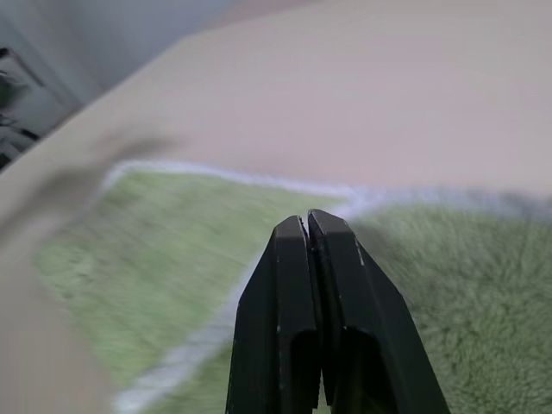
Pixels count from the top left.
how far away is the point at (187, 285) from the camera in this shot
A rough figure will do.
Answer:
Seen from the camera, the point at (187, 285) lies at a depth of 16 centimetres.
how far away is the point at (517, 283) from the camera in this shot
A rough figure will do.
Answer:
Seen from the camera, the point at (517, 283) lies at a depth of 10 centimetres.
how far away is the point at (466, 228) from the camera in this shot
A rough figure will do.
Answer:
Seen from the camera, the point at (466, 228) lies at a depth of 11 centimetres.
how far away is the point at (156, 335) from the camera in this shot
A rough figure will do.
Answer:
Seen from the camera, the point at (156, 335) lies at a depth of 15 centimetres.
